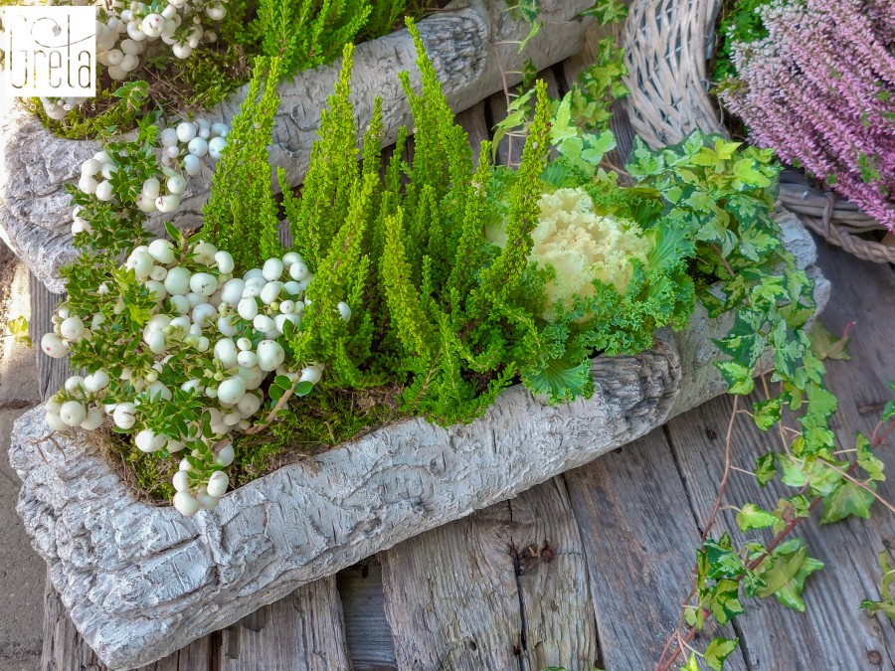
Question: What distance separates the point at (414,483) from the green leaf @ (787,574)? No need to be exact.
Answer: 7 inches

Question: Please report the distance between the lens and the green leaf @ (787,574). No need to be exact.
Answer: 20 inches

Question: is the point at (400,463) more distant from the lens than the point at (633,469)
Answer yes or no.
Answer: no

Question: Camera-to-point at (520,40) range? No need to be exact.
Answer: 26 inches

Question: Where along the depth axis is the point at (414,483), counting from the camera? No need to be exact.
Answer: 19 inches

